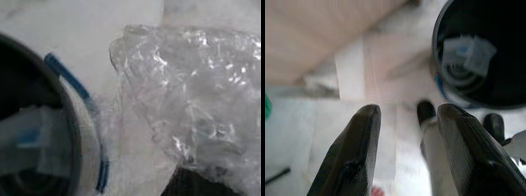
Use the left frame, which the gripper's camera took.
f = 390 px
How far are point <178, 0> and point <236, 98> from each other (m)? 0.70
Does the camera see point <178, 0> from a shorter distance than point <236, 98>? no
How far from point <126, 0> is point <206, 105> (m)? 0.71
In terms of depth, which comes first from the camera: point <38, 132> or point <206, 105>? point <206, 105>
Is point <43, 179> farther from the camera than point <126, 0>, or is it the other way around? point <126, 0>
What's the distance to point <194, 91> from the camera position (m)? 0.08
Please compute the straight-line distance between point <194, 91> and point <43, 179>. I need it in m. 0.61
